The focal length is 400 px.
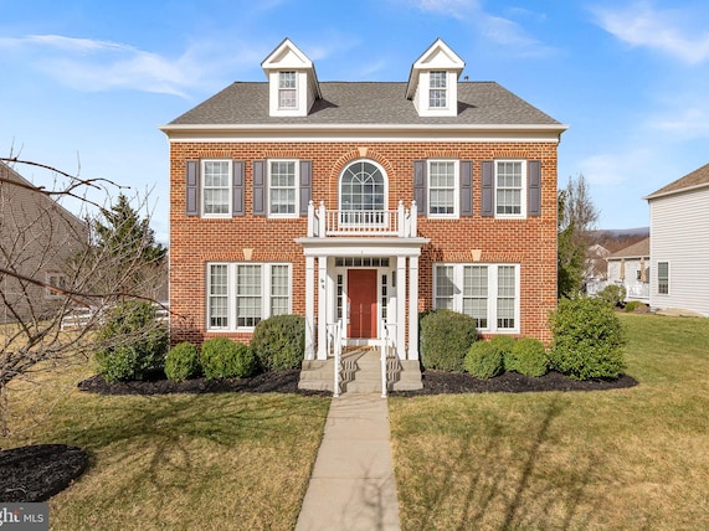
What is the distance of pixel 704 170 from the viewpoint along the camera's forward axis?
2251cm

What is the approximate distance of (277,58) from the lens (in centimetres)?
1287

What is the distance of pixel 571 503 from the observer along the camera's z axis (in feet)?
18.2

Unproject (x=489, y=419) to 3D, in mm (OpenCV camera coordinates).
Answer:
(2732, 3118, 8136)

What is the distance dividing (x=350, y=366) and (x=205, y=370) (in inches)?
151

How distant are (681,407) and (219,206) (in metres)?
13.0

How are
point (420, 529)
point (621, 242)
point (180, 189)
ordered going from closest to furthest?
point (420, 529), point (180, 189), point (621, 242)

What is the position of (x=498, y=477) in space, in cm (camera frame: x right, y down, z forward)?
(219, 321, 612)

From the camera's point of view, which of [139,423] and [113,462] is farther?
[139,423]

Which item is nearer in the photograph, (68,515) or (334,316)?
(68,515)

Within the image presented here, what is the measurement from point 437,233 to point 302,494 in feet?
28.2

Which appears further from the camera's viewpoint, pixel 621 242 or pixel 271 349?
pixel 621 242

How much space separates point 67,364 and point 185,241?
24.6 ft

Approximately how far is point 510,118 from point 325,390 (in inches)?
387

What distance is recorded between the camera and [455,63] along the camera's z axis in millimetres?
12728

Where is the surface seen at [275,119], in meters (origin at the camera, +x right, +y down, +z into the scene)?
(-2.50, -4.59, 12.76)

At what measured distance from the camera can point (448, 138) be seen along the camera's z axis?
12.5 m

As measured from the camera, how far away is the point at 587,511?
538 cm

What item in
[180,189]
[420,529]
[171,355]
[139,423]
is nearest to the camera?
[420,529]

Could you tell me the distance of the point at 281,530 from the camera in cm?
501

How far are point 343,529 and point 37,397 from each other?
8570mm

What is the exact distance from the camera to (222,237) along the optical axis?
12.6 meters

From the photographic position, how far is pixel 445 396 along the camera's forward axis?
950 centimetres
